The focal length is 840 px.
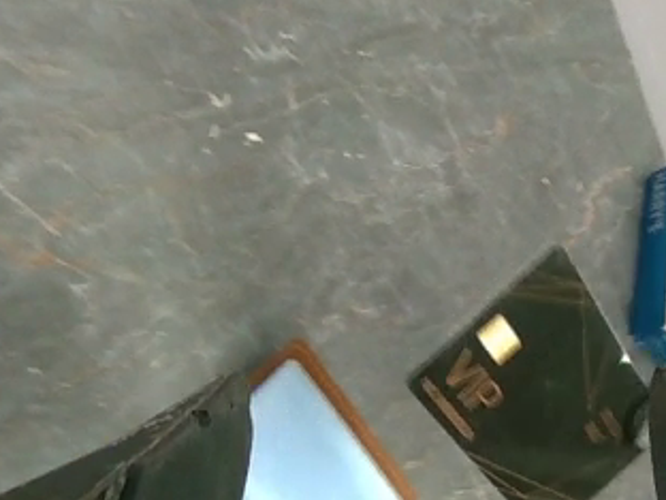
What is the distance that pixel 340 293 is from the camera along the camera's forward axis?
0.447 m

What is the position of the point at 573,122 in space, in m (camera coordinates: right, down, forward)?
(0.200, -0.106, 0.681)

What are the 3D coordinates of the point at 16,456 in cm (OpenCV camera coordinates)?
(-11.3, 7.5, 31.9)

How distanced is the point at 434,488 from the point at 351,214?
157 mm

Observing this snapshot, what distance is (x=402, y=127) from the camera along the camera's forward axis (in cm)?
52.8

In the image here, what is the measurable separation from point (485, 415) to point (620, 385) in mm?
39

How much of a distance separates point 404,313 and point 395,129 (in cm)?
12.0

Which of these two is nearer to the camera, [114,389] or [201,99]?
[114,389]

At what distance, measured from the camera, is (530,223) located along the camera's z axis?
59.0 centimetres

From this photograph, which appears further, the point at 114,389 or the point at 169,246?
the point at 169,246

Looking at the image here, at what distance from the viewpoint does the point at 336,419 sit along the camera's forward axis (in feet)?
1.287

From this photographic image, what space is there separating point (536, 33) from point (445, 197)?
0.236 m

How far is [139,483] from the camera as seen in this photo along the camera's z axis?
0.099 m

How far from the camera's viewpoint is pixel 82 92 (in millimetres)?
388

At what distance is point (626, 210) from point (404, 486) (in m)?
0.389

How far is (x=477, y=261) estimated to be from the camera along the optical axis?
53.5 cm

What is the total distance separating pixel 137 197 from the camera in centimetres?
38.7

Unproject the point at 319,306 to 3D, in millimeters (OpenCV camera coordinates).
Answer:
(-6, 29, 435)

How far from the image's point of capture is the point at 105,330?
1.170 ft

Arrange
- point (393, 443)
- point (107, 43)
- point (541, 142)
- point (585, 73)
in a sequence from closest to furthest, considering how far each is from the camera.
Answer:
point (107, 43) → point (393, 443) → point (541, 142) → point (585, 73)

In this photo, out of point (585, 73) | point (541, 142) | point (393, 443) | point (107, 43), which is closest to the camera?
point (107, 43)

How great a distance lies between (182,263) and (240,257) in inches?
1.25

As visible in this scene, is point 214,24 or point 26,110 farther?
point 214,24
